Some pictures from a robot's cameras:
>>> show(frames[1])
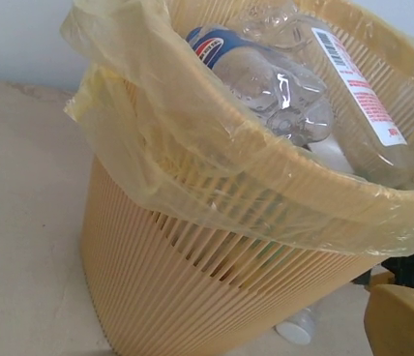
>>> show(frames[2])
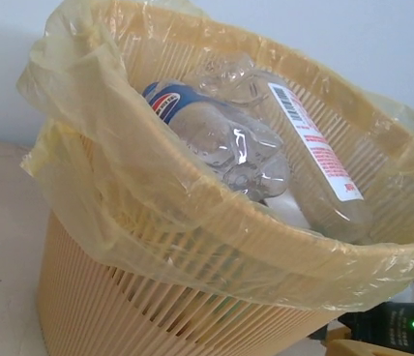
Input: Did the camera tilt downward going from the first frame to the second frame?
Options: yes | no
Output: no
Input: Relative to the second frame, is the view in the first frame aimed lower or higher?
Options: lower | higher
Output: lower
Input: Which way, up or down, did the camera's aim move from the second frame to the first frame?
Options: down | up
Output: down
